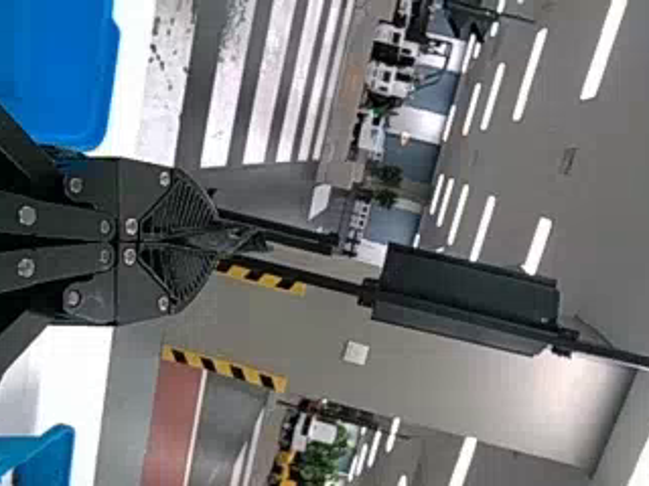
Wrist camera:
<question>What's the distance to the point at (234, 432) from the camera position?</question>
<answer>18.1 ft.</answer>
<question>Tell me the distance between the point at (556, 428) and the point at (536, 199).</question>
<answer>8.6 ft.</answer>
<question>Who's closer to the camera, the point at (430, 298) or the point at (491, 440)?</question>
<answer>The point at (430, 298).</answer>
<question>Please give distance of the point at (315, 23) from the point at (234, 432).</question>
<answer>15.6 ft.</answer>
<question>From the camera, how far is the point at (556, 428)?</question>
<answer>7.7 ft.</answer>
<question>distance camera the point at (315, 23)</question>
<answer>13.6 ft.</answer>
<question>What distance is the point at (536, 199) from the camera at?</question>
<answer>14.2 ft.</answer>
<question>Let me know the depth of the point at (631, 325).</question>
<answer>7.8 ft.</answer>
